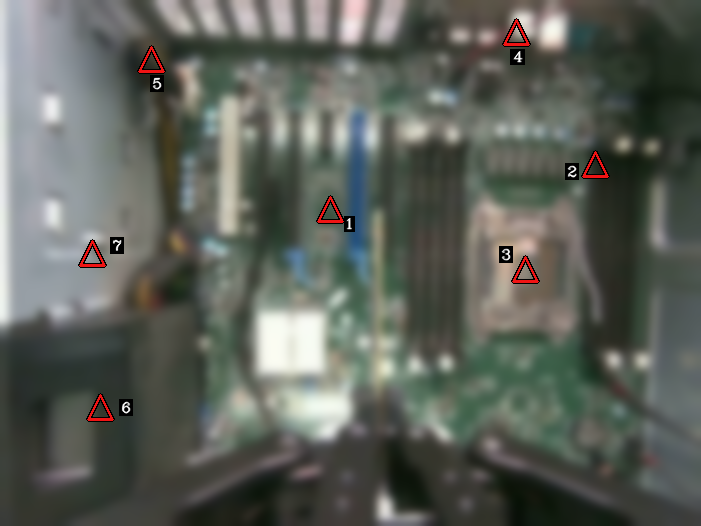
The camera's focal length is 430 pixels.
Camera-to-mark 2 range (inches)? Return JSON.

{"answer_in": 11.5}

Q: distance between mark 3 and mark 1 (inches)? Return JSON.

{"answer_in": 5.5}

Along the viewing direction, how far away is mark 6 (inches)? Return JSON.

{"answer_in": 6.3}

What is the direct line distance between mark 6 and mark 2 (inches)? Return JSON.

{"answer_in": 12.6}

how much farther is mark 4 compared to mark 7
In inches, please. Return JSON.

{"answer_in": 2.9}

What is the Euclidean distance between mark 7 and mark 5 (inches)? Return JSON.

{"answer_in": 4.0}

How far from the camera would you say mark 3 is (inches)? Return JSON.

{"answer_in": 11.6}

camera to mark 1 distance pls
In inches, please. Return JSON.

{"answer_in": 11.3}

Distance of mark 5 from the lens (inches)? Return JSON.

{"answer_in": 8.3}

